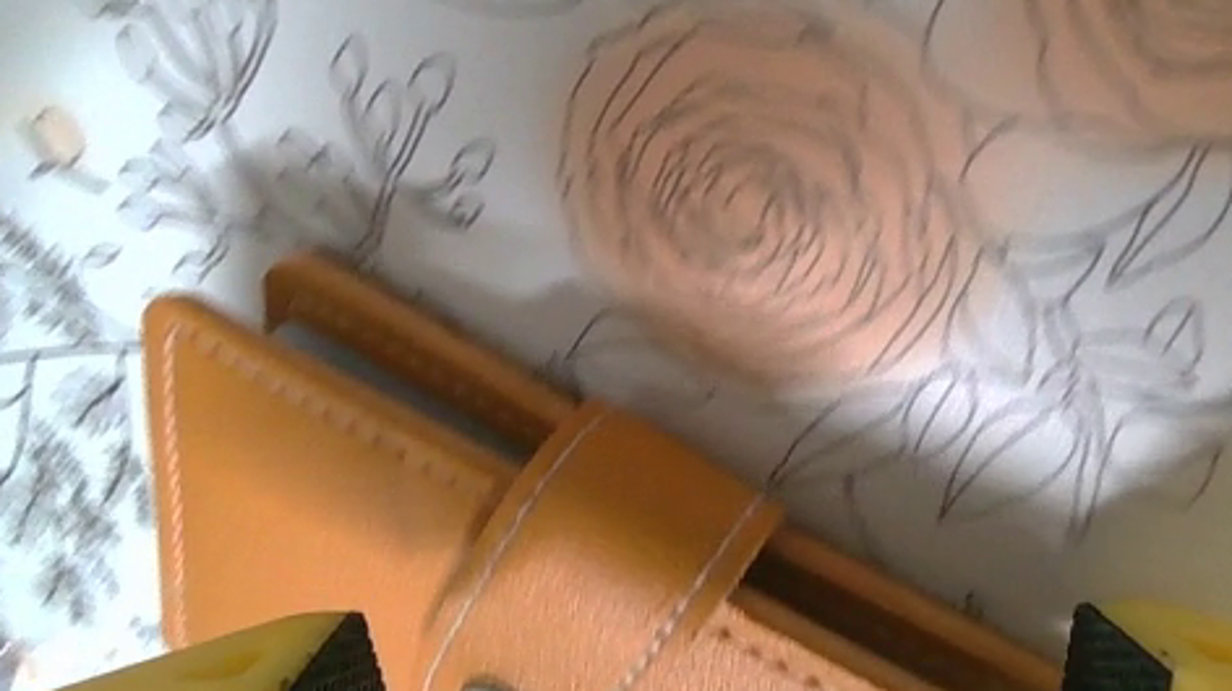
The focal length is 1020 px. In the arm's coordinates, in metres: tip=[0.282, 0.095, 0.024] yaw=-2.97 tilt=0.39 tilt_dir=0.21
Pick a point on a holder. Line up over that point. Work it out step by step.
Holder: pixel (734, 681)
Spot straight below the gripper: (729, 646)
Error right in the picture ~ 0.000 m
Error up in the picture ~ -0.004 m
Picture right, in the arm's axes = (cos(yaw), sin(yaw)) = (cos(-2.97), sin(-2.97)) = (-0.985, -0.171)
Picture up, in the arm's axes = (-sin(yaw), cos(yaw)) = (0.171, -0.985)
Move = error right * picture right + error up * picture up = 0.000 * (-0.985, -0.171) + (-0.004) * (0.171, -0.985) = (-0.001, 0.004) m
Target = tip + move = (0.282, 0.095) + (-0.001, 0.004) = (0.281, 0.099) m
Length of the move = sqrt((-0.001)**2 + 0.004**2) = 0.004 m
Lined up to begin with (within 0.02 m)? 0.004 < 0.02, so yes
